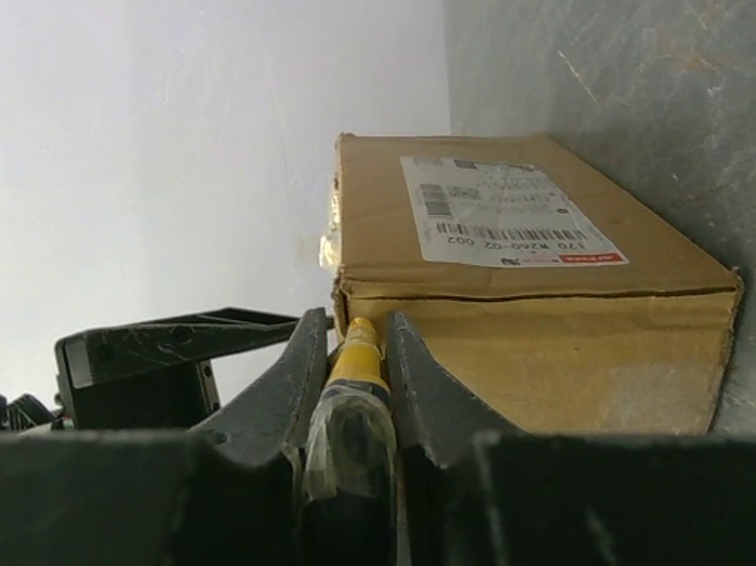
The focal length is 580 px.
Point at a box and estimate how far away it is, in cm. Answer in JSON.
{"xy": [578, 314], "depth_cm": 19.9}
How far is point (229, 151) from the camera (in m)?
0.756
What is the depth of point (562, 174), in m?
0.301
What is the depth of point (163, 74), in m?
0.745
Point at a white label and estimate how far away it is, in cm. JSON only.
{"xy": [503, 215], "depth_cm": 24.9}
